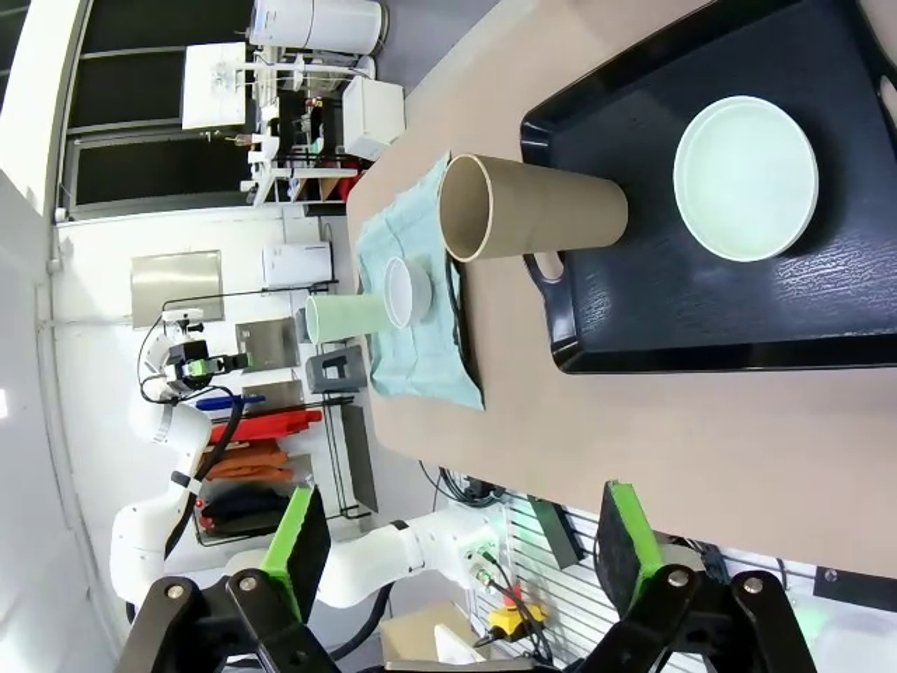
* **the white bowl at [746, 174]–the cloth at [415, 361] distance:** 66.2 cm
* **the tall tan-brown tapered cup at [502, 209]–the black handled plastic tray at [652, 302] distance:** 17.4 cm
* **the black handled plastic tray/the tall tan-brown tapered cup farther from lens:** the black handled plastic tray
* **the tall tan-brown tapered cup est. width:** 7.0 cm
